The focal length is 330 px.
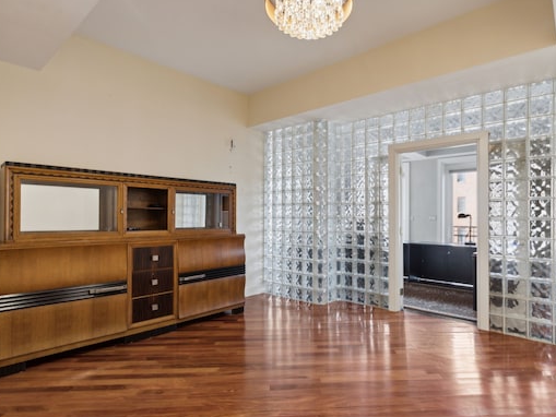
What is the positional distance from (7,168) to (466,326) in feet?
14.4

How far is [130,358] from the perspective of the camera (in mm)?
2851

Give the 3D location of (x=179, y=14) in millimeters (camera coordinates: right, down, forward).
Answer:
(-851, -1694, 2990)

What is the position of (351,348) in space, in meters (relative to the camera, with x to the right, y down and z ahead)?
(0.66, 1.25, 2.92)

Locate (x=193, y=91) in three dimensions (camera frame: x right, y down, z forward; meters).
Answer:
(-1.06, -1.50, 4.36)

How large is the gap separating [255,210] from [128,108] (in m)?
2.12

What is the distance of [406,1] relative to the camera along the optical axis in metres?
2.67

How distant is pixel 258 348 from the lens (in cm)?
297

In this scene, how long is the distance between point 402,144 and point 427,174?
355 cm

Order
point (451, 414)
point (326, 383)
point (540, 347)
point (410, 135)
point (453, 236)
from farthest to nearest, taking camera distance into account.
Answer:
point (453, 236) > point (410, 135) > point (540, 347) > point (326, 383) > point (451, 414)

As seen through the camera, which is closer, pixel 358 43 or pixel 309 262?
pixel 358 43

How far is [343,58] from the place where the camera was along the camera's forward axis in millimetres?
3683

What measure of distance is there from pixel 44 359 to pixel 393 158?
399 cm

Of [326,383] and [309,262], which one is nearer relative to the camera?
[326,383]

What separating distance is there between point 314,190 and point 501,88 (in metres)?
2.36

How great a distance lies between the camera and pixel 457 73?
2909 mm

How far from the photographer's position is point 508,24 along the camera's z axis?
259 centimetres

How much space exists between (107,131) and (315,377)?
3.13 m

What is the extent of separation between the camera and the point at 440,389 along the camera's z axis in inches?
86.6

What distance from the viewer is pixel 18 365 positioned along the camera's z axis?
2621 mm

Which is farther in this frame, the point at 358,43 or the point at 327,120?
the point at 327,120

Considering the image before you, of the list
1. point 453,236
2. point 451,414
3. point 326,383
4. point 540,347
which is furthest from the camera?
point 453,236

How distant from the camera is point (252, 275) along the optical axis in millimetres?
4961
